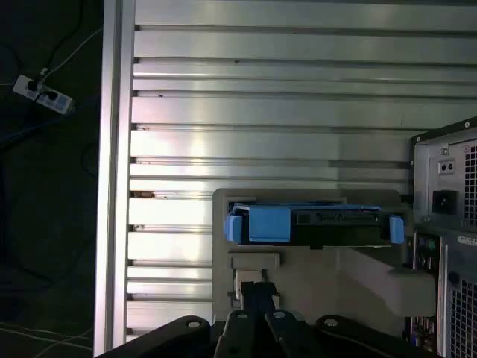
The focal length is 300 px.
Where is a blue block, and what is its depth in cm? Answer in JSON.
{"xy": [269, 221], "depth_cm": 18.7}
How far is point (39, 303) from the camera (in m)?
1.152
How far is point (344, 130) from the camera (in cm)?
35.1
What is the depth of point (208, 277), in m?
0.345
